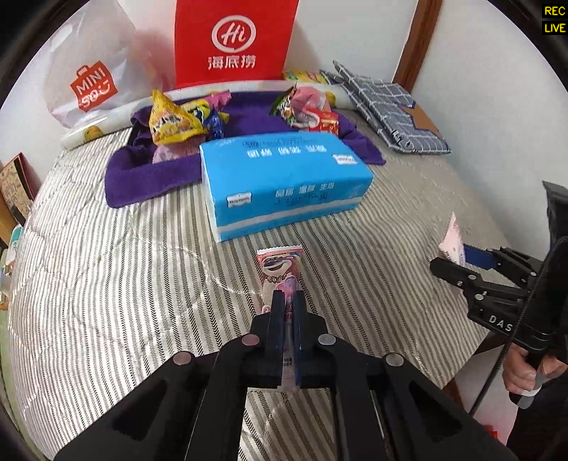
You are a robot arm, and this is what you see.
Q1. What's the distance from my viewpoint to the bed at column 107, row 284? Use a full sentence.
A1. The estimated depth of the bed at column 107, row 284 from the camera is 0.147 meters.

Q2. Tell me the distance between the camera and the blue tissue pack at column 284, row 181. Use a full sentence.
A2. The blue tissue pack at column 284, row 181 sits 0.168 meters from the camera.

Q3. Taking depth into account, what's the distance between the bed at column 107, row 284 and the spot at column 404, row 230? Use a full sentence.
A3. The straight-line distance between the bed at column 107, row 284 and the spot at column 404, row 230 is 0.329 meters.

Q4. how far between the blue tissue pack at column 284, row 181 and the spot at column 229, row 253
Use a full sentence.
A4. The distance from the blue tissue pack at column 284, row 181 to the spot at column 229, row 253 is 0.078 meters.

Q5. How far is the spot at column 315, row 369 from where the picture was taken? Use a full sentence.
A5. The distance between the lens and the spot at column 315, row 369 is 0.066 meters.

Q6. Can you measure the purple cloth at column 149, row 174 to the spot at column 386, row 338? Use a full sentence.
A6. The direct distance between the purple cloth at column 149, row 174 and the spot at column 386, row 338 works out to 0.281 meters.

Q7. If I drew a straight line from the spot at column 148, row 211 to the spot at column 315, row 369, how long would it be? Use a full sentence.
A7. A string stretched from the spot at column 148, row 211 to the spot at column 315, row 369 would measure 0.222 meters.

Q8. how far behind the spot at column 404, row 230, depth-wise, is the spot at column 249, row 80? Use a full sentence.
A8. Measured from the camera, the spot at column 249, row 80 sits behind the spot at column 404, row 230 by 0.117 meters.

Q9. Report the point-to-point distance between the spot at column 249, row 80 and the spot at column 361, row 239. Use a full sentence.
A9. Measured in 3D, the distance from the spot at column 249, row 80 to the spot at column 361, row 239 is 0.394 meters.

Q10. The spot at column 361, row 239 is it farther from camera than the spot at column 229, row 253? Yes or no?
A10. Yes

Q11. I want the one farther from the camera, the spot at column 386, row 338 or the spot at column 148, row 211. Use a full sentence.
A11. Seen from the camera, of the spot at column 386, row 338 and the spot at column 148, row 211 the further one is the spot at column 148, row 211.

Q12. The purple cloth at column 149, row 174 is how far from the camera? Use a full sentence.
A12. In camera coordinates, the purple cloth at column 149, row 174 has a depth of 0.187 meters.

